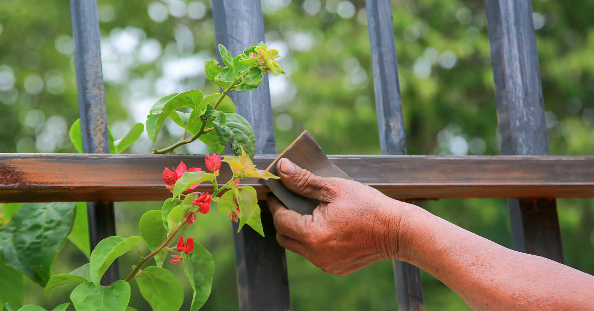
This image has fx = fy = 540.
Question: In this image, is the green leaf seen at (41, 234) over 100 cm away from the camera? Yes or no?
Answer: No.

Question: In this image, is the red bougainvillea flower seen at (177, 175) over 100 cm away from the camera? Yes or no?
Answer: No.

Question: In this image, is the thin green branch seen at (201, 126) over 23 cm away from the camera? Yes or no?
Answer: Yes.

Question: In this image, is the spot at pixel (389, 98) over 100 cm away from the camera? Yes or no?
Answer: No.

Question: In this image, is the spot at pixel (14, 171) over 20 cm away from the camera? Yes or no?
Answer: Yes.

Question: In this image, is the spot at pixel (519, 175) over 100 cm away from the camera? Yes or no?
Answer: No.

